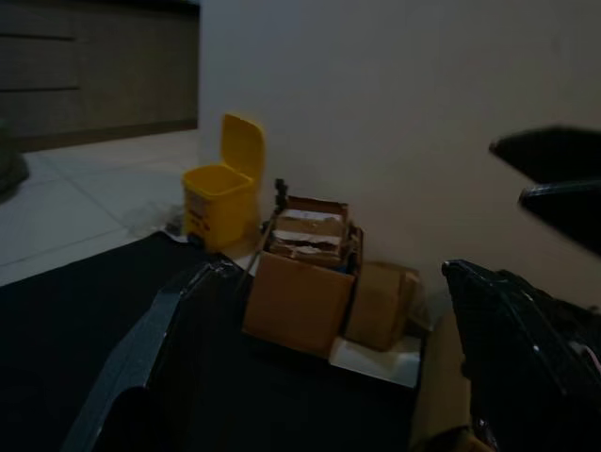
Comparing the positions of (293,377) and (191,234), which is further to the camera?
(191,234)

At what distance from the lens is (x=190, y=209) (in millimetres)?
1288

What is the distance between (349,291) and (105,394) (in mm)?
863

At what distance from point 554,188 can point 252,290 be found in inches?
33.49

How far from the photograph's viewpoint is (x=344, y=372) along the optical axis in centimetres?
94.8

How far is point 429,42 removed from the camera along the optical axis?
2.774 ft

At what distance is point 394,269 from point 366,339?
182 millimetres

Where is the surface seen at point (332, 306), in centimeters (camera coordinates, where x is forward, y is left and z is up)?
(91.4, -7.8, -19.0)

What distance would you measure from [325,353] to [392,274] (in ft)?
0.835

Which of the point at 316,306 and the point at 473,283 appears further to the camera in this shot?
the point at 316,306

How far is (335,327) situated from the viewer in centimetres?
92.8

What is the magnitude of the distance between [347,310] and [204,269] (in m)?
0.896

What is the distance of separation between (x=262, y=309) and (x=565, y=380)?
0.901m

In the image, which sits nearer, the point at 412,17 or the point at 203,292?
the point at 203,292

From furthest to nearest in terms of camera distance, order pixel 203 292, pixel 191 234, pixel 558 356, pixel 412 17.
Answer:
pixel 191 234
pixel 412 17
pixel 203 292
pixel 558 356

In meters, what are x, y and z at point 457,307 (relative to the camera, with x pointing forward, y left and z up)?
(0.105, -0.043, -0.022)

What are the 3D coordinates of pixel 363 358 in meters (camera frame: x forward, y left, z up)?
(0.932, -0.153, -0.320)

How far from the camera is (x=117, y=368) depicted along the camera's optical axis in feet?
0.225

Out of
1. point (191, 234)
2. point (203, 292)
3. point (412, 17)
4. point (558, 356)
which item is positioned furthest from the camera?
point (191, 234)

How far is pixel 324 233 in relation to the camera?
92.9 cm

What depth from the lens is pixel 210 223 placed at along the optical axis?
1228 mm

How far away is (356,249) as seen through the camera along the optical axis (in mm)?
982

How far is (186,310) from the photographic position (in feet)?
0.268
